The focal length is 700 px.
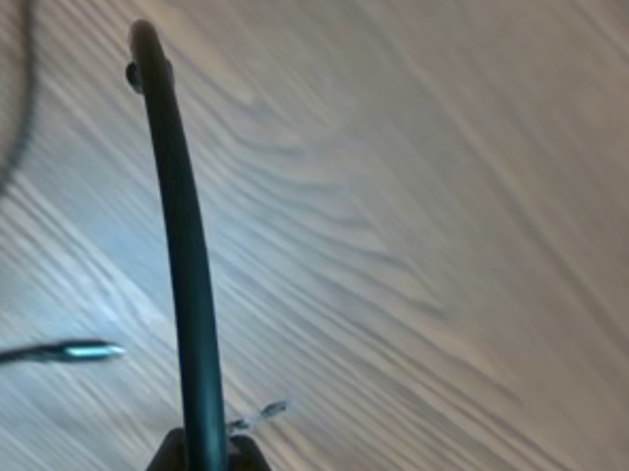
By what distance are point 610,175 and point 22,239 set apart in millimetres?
398

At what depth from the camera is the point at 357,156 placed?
1.369ft

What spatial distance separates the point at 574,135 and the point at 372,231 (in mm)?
173

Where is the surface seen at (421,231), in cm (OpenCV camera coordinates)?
(6.4, -0.3, 44.1)

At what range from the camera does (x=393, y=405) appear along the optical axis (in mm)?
435

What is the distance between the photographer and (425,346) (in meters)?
0.45

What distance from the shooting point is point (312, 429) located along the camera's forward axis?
409 mm

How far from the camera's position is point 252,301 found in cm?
38.9

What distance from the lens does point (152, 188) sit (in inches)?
14.12

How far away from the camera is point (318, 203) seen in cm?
40.6

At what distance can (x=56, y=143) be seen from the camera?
0.34m

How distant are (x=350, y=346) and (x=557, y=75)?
23.4 cm

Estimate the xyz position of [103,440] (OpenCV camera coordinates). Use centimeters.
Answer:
(-11.0, 10.7, 35.1)

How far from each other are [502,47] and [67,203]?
295 millimetres

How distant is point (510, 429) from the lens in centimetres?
47.9

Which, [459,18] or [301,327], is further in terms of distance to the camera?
[459,18]

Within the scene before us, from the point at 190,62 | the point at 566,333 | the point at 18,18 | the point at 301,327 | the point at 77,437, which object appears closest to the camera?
the point at 18,18

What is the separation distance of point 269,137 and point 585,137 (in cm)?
23.7

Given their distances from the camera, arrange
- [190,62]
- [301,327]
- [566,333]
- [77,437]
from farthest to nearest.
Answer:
[566,333], [301,327], [190,62], [77,437]

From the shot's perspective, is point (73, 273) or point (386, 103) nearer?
point (73, 273)

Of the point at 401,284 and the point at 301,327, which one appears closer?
the point at 301,327

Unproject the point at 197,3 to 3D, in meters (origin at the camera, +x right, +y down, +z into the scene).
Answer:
(-0.064, -0.126, 0.367)

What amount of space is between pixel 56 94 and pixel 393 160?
0.662 ft
